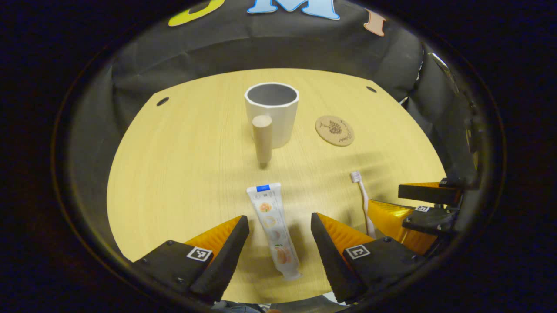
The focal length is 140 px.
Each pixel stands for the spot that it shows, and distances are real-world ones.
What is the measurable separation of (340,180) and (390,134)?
28.3cm

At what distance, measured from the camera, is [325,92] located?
409 millimetres

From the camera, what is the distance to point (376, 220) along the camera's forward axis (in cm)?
12.2

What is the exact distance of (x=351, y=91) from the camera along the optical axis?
1.443 ft

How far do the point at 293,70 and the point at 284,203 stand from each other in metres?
0.627

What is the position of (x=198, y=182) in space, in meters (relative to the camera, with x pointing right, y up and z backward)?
(-0.145, -0.048, -0.221)

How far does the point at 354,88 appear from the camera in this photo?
1.542ft

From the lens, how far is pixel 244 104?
0.348 m

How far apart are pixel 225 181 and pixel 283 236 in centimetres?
14.0

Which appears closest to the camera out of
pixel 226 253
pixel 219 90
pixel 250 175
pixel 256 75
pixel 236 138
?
pixel 226 253

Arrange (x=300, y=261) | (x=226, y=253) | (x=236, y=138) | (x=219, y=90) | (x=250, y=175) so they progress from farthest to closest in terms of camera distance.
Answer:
(x=219, y=90)
(x=236, y=138)
(x=250, y=175)
(x=300, y=261)
(x=226, y=253)

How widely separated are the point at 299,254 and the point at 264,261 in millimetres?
55

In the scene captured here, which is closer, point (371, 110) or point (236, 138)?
point (236, 138)

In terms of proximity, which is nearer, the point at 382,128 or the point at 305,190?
the point at 305,190

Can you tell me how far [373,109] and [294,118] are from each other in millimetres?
372

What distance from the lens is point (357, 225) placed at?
7.39 inches

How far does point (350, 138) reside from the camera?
290 millimetres

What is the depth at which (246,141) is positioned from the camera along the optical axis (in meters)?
0.277

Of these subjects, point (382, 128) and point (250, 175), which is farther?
point (382, 128)

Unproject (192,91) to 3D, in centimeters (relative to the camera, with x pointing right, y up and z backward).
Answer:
(-33.2, 29.9, -40.6)

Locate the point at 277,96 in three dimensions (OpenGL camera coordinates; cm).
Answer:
(-0.1, 13.7, -24.4)

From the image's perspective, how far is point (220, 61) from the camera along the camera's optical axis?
1.452 feet

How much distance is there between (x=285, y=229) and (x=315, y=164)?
14.0 centimetres
